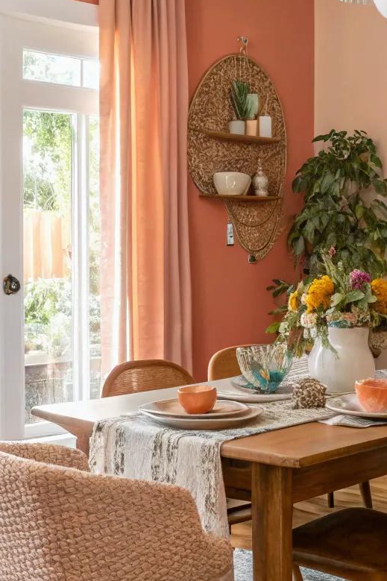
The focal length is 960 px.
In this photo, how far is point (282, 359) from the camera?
274cm

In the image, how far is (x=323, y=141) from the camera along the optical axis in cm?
537

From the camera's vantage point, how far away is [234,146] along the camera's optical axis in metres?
4.97

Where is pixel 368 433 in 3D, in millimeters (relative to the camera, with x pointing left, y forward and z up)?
(-410, 2227, -335)

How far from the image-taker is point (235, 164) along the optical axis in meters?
4.98

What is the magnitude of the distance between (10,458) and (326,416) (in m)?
0.85

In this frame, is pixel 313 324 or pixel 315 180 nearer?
pixel 313 324

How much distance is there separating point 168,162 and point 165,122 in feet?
0.62

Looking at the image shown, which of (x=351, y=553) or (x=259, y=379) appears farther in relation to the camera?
(x=259, y=379)

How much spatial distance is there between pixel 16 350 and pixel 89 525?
2.35 meters

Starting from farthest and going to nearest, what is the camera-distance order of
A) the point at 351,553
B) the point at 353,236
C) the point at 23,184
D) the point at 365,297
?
the point at 353,236 > the point at 23,184 > the point at 365,297 > the point at 351,553

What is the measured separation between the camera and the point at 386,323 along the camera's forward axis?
108 inches

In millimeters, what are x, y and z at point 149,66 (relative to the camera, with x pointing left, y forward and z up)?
(201, 4405, 1032)

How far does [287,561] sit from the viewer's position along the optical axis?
2122 mm

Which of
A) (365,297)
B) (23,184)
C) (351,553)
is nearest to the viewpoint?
(351,553)

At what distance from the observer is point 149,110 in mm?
4422

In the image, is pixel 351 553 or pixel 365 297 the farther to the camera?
pixel 365 297

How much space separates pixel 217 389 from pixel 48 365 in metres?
1.66

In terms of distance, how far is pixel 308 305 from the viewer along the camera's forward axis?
2713 mm

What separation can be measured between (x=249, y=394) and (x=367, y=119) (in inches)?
115

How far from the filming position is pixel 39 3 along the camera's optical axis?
4.07 metres

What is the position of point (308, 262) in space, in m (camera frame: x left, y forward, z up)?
(-0.64, 5.34, 0.15)

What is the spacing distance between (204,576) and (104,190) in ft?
8.17
